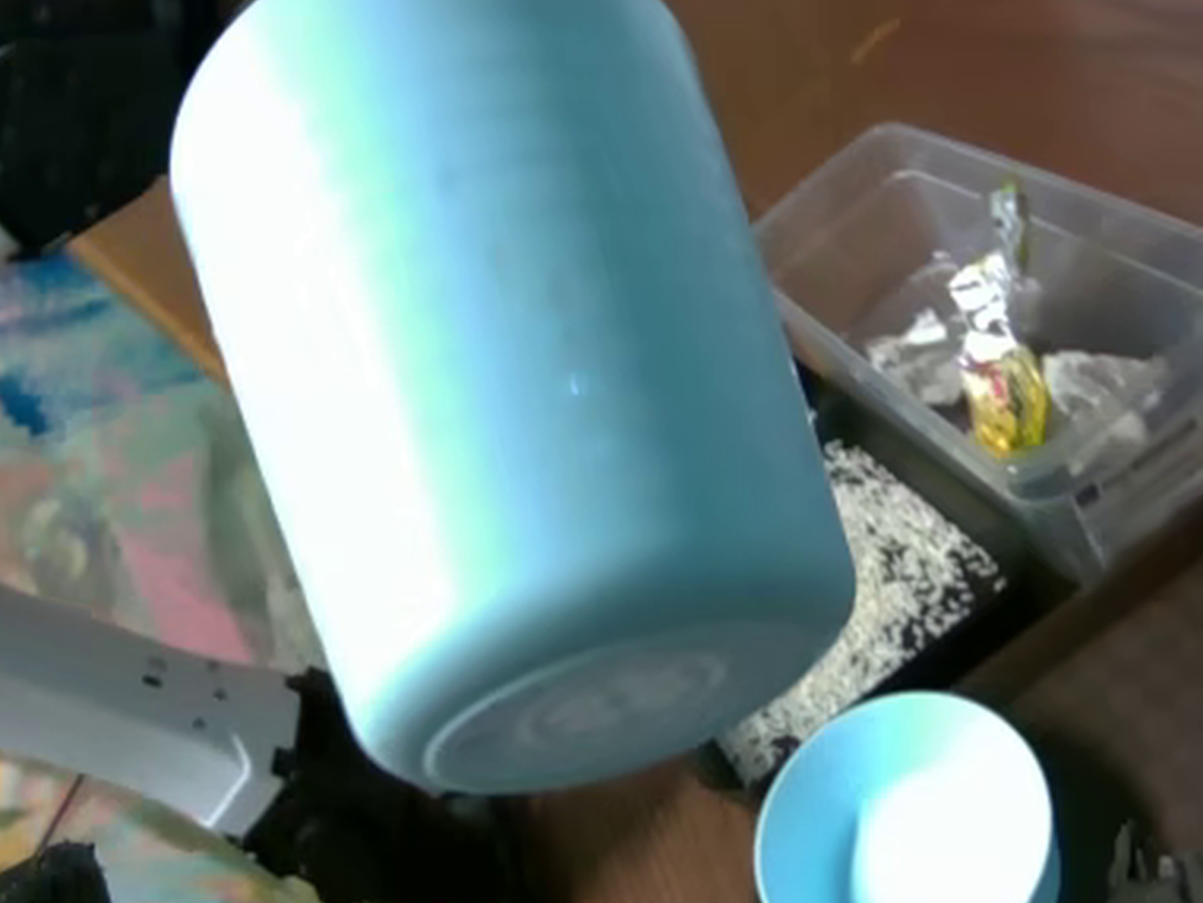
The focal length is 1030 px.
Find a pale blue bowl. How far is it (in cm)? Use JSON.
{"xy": [907, 857], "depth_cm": 42.9}
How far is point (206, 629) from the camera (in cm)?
107.7
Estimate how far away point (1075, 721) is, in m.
0.423
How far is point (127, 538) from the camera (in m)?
1.012
